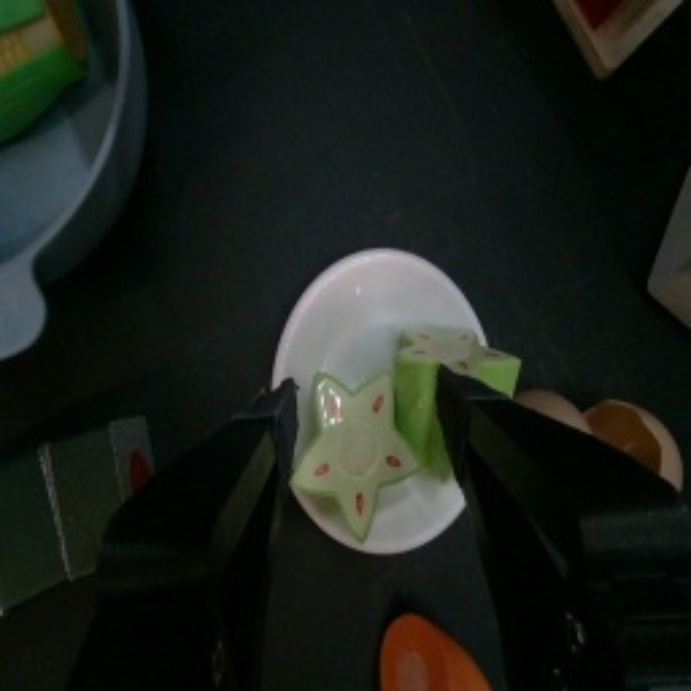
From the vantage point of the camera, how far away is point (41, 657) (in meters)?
0.162

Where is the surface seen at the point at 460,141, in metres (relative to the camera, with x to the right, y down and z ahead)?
(0.051, -0.069, 0.193)

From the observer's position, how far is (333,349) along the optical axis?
0.174 meters

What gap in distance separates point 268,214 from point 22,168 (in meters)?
0.093

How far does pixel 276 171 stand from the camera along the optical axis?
0.589 ft

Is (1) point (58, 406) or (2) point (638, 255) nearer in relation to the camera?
(1) point (58, 406)

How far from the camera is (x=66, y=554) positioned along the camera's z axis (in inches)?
5.17

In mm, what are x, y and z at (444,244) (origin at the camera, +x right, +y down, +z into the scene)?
(43, -33, 188)

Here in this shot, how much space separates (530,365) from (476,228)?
5.2cm

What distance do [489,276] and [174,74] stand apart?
15.1 cm

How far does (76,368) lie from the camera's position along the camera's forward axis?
16.3 centimetres

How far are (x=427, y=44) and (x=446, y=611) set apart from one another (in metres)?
0.191

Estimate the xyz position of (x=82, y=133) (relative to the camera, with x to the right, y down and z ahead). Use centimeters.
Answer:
(-10.3, -6.1, 16.3)

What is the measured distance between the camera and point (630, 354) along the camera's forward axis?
7.80 inches

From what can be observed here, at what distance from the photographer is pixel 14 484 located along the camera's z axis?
13.1cm

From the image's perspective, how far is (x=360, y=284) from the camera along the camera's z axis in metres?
0.175

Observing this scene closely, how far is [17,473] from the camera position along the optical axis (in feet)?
0.431
